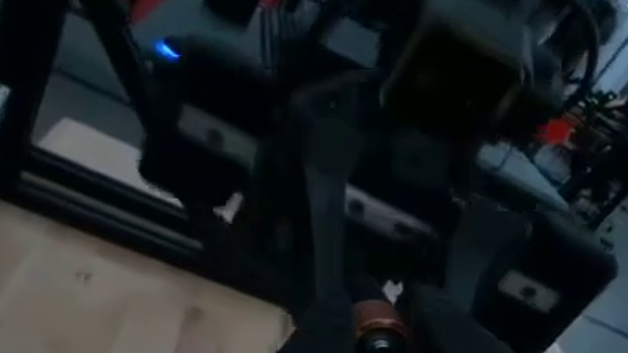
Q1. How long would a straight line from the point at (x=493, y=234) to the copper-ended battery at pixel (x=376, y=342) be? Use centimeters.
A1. 10.0

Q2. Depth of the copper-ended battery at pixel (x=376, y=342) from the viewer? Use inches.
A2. 4.0

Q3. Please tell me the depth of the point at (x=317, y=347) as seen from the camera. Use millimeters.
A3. 75

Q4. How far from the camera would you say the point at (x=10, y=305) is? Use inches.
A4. 15.0

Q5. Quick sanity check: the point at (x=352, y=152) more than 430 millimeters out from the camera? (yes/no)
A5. No

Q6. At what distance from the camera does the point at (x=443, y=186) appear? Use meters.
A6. 0.210

